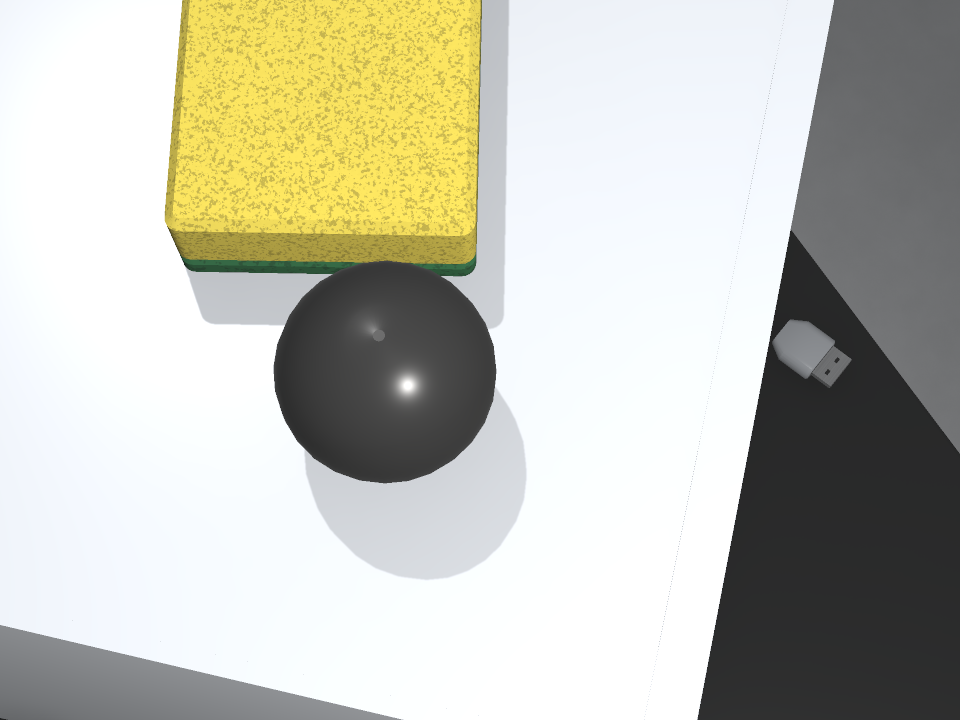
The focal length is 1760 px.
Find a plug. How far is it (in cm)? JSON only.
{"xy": [810, 352], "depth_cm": 67.5}
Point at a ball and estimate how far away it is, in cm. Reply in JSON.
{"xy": [385, 372], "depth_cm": 31.7}
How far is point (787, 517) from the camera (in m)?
0.663
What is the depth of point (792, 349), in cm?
67.5
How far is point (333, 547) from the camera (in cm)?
35.0
